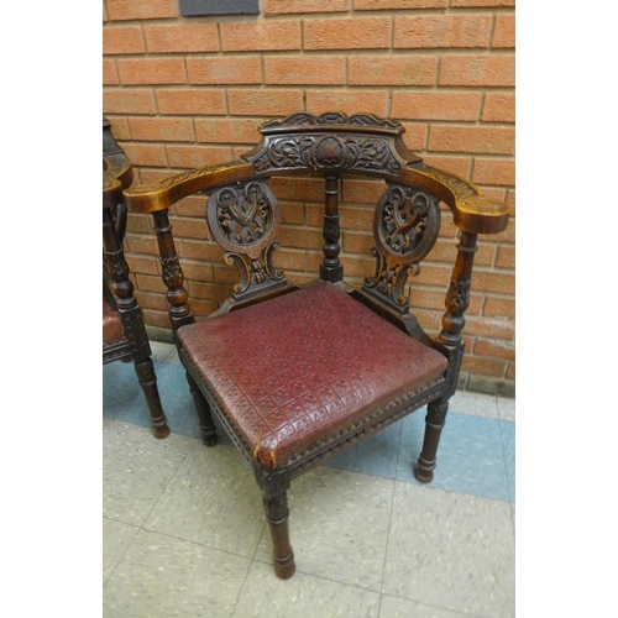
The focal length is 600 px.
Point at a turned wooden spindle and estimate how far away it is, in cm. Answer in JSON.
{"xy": [454, 351], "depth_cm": 122.5}
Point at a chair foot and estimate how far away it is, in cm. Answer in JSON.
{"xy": [279, 535], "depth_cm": 118.3}
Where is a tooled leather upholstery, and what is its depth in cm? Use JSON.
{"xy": [304, 366], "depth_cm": 117.3}
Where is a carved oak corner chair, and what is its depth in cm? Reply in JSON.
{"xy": [325, 324], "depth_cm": 128.9}
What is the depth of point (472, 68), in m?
1.311
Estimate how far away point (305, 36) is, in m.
1.357
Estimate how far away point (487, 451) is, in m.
1.508
